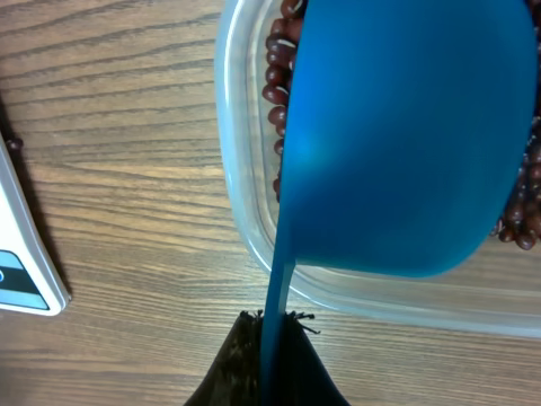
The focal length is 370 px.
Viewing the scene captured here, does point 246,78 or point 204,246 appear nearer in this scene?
point 246,78

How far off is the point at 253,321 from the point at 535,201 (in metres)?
0.11

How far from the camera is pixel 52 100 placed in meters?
0.19

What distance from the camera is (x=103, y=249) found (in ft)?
0.76

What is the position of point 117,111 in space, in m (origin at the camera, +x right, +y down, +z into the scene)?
(-0.077, -0.046, 0.184)

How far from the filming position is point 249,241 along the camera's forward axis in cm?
11.4

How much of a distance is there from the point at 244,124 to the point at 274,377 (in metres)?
0.06

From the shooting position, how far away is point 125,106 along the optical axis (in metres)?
0.18

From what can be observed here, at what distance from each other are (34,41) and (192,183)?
101 millimetres

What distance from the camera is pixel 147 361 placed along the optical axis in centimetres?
27.8

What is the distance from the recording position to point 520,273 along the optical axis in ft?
0.58

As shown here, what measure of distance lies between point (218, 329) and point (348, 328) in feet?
0.28

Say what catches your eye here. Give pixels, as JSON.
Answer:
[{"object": "blue scoop", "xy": [409, 135]}]

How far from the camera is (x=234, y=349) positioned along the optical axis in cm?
7.2

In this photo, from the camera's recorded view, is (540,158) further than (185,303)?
No

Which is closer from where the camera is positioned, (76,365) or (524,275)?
(524,275)

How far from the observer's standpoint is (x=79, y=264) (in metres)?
0.24

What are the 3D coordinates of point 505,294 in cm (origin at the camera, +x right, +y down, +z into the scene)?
(12.2, 4.8, 18.6)
